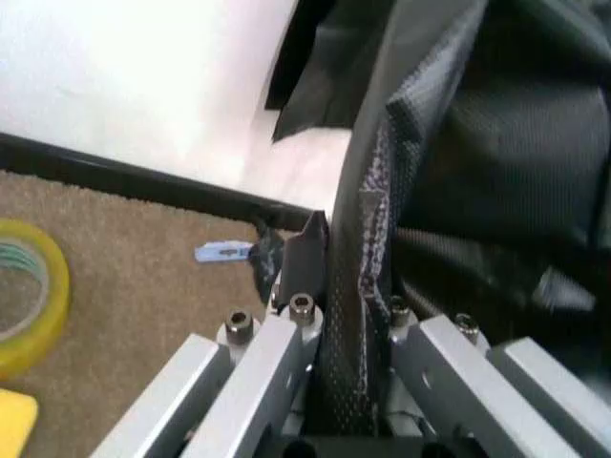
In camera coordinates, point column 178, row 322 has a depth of 16.7 in.
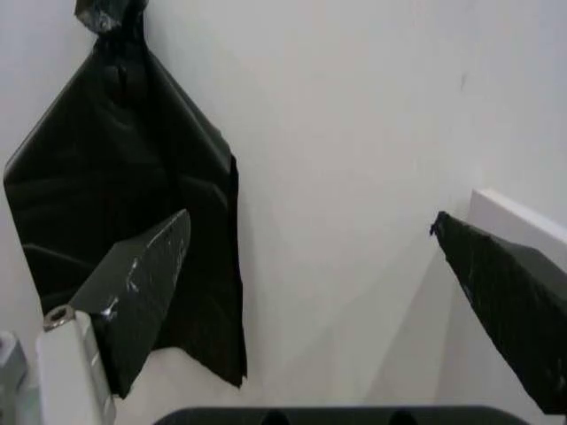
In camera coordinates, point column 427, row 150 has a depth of 16.0 in.
